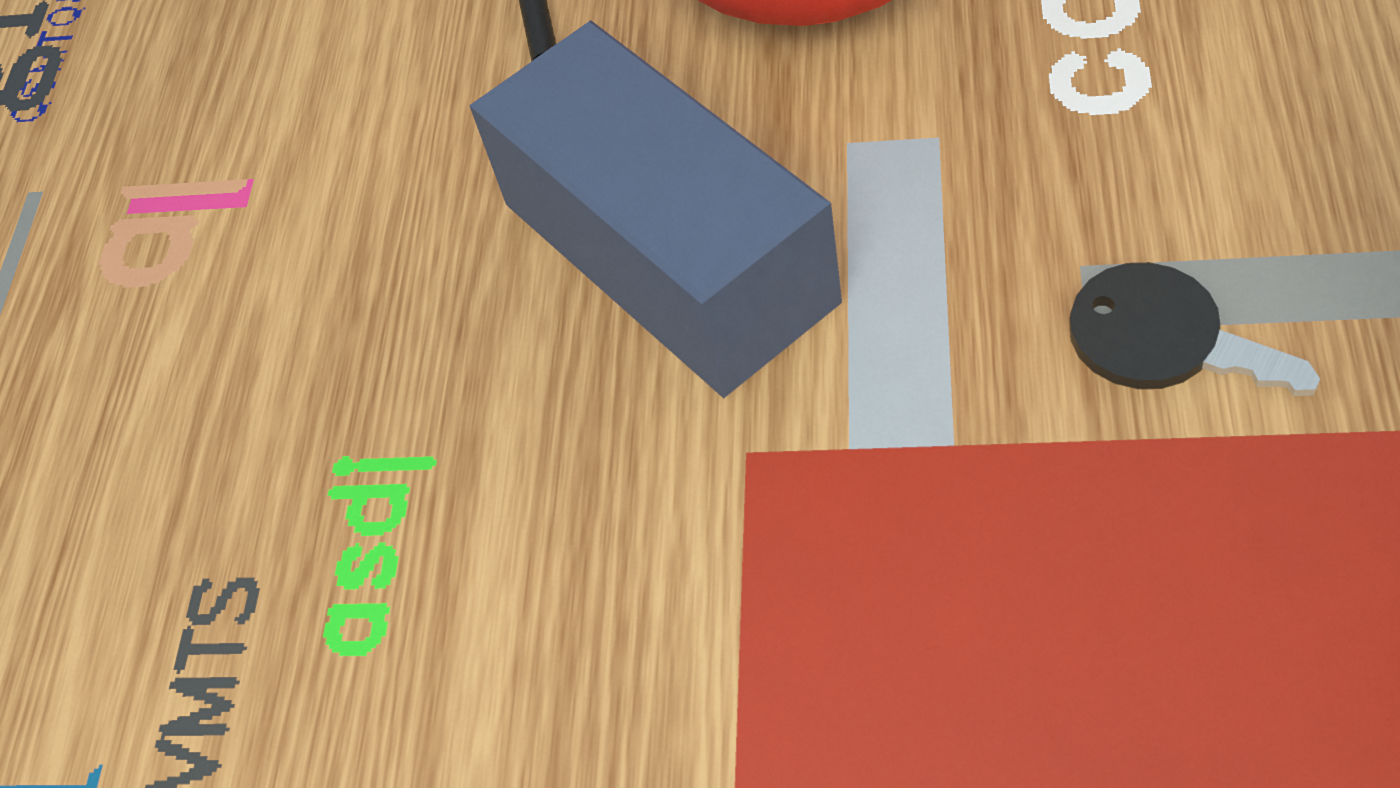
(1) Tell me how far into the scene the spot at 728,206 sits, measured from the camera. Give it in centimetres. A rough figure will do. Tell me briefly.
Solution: 28 centimetres.
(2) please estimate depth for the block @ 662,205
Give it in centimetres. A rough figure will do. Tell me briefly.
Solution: Roughly 28 centimetres.
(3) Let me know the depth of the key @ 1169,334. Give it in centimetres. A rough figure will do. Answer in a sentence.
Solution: I'd say 29 centimetres.
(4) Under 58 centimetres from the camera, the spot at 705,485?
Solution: Yes.
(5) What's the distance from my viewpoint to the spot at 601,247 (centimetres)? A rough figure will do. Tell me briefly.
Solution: Estimated at 30 centimetres.
